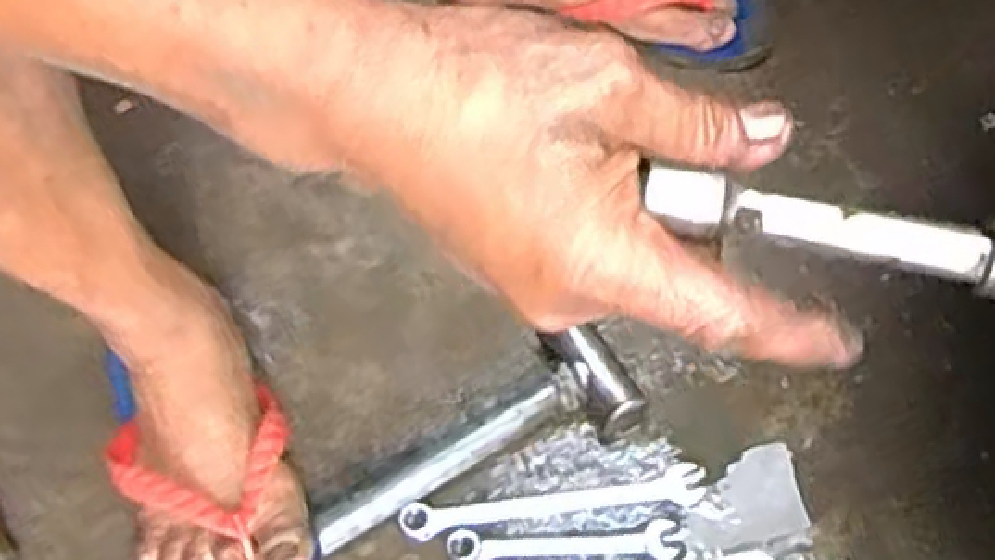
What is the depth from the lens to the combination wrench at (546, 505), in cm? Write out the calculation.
Edge pixels: (399, 526), (691, 483)
Real size parallel to the image plane ≈ 19.3 cm
Size in the image = √((691 − 399)² + (526 − 483)²) = 295 px
Focal length ≈ 1120 px
Distance = focal length × real size ÷ size in the image = 1120 × 19.3 ÷ 295 = 73.3 cm
